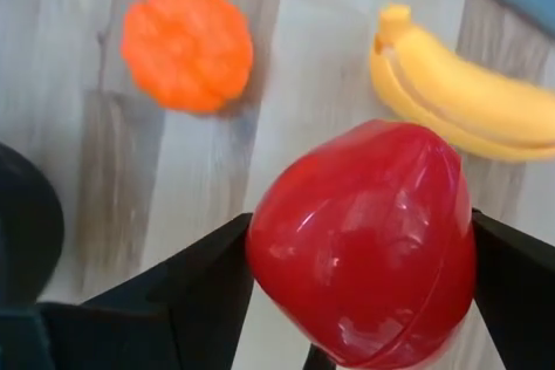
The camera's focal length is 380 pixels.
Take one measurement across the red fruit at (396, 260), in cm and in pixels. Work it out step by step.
Actual size: about 4.9 cm
Edges: (299, 159), (458, 325)
Apparent size = sqrt((458 - 299)^2 + (325 - 159)^2) = 230 px
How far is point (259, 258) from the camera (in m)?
0.081
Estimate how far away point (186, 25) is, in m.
0.140
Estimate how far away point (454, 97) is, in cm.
15.0
